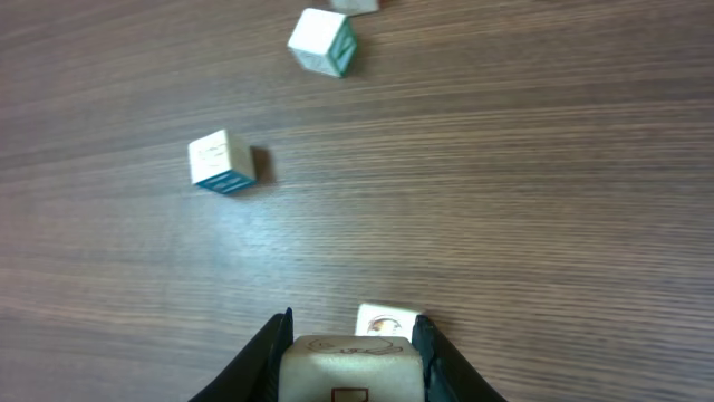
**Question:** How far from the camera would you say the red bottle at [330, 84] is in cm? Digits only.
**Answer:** Not found.

**Question:** What's the camera's distance to the point at [156, 258] in cm? Digits only.
**Answer:** 26.7

**Question:** Give a pixel on a lone cube, and its distance along the optical axis in cm.
**Answer:** [388, 319], 18.1 cm

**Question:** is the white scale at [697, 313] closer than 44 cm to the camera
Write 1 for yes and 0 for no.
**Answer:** Not in view.

**Question:** For this image, determine the depth of the point at [616, 46]. Report lengths in cm. Digits only.
**Answer:** 20.8

